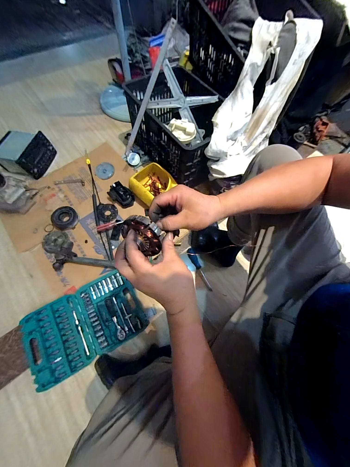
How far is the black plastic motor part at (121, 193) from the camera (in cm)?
82.2
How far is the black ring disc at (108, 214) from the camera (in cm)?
80.7
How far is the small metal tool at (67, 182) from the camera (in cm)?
86.5
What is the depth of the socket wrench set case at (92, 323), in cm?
64.3
